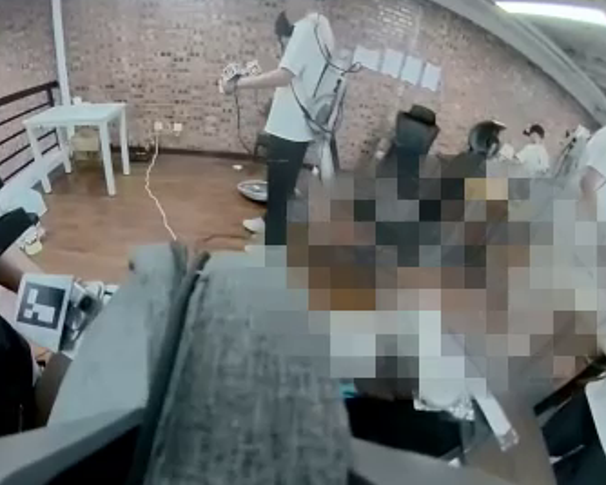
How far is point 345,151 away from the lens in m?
3.541

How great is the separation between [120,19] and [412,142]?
10.942ft

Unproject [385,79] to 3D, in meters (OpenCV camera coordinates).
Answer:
(1.036, -1.820, 3.108)

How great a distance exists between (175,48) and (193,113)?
28.80 inches

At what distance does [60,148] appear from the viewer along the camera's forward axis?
2.126 m

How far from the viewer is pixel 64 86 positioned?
6.842 feet

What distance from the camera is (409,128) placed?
3074 millimetres

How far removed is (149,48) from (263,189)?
1937 millimetres

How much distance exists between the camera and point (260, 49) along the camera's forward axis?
2613 millimetres

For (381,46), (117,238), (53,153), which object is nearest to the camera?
(117,238)

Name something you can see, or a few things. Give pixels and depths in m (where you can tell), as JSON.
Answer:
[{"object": "white shirt", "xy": [300, 82]}, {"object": "white table", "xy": [75, 120], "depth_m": 1.515}, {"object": "bare brick wall", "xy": [156, 48], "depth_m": 2.280}]

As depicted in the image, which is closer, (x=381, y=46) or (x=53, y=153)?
(x=53, y=153)

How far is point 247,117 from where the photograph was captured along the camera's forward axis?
298.0 centimetres

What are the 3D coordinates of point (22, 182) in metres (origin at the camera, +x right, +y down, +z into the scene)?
(-2.419, -0.640, 1.586)

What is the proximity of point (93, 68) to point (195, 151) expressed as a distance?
1.532 m

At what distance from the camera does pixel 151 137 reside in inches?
109.44

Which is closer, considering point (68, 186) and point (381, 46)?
point (68, 186)

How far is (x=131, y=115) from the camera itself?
8.436ft
